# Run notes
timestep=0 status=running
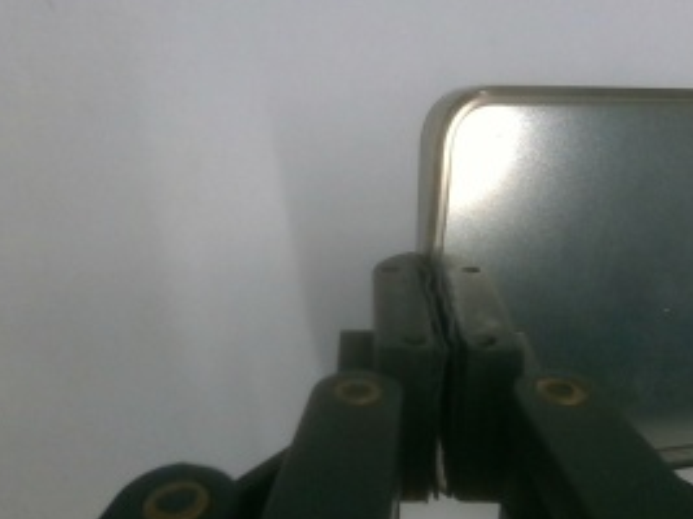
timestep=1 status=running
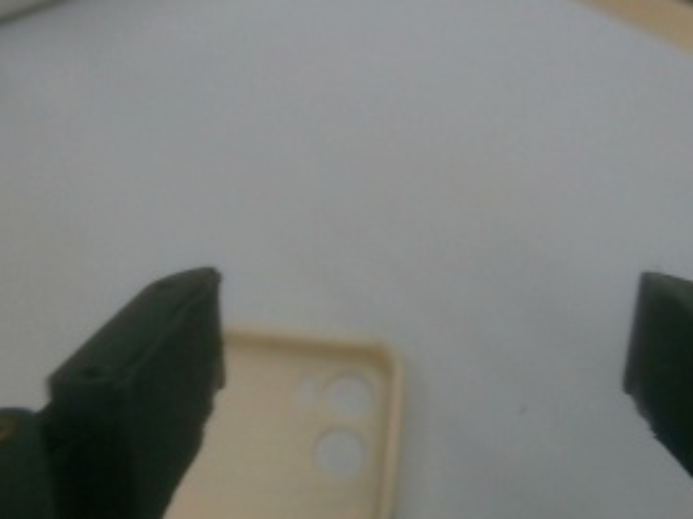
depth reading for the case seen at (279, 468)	7.3in
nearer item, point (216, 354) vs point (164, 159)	point (216, 354)
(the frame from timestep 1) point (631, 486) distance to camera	7.0in
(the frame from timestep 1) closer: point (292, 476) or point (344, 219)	point (292, 476)
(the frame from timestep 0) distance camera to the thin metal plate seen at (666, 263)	5.7in
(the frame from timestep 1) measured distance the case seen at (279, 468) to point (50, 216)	6.3in
